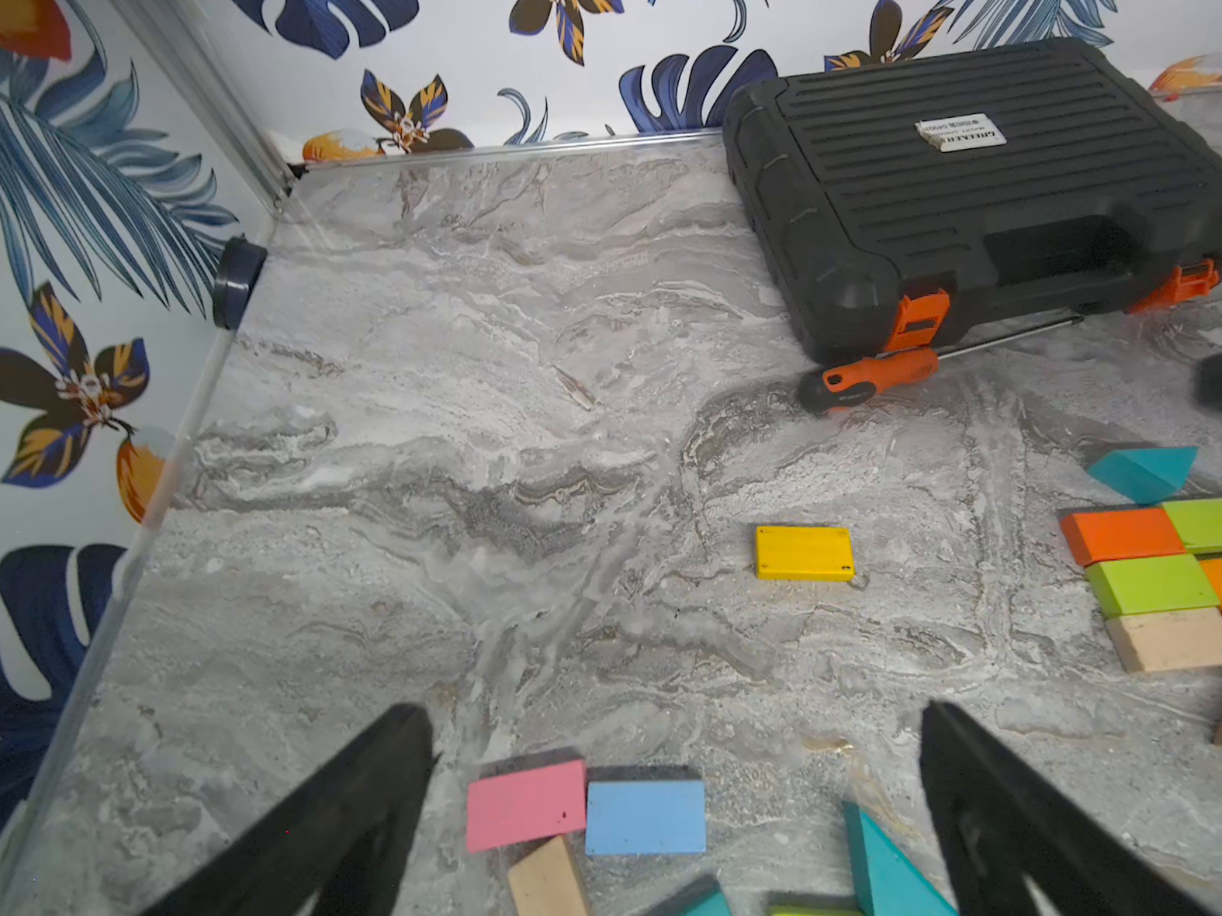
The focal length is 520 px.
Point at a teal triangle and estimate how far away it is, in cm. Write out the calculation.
Position in the image: (1144, 473)
Endpoints: (1142, 448), (1144, 504)
Size in the image = sqrt((1144 - 1142)^2 + (504 - 448)^2) = 56 px
Actual size: about 3.5 cm
Distance = focal length * actual size / size in the image = 520 * 3.5 / 56 = 32.5 cm
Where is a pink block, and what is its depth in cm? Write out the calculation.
Position in the image: (534, 803)
Endpoints: (467, 818), (585, 793)
Size in the image = sqrt((585 - 467)^2 + (818 - 793)^2) = 121 px
Actual size: about 6.1 cm
Distance = focal length * actual size / size in the image = 520 * 6.1 / 121 = 26.2 cm
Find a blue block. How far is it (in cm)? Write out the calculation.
Position in the image: (642, 816)
Endpoints: (586, 818), (704, 817)
Size in the image = sqrt((704 - 586)^2 + (818 - 817)^2) = 118 px
Actual size: about 6.0 cm
Distance = focal length * actual size / size in the image = 520 * 6.0 / 118 = 26.4 cm
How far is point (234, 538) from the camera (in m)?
0.36
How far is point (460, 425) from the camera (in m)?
0.40
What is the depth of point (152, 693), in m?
0.31
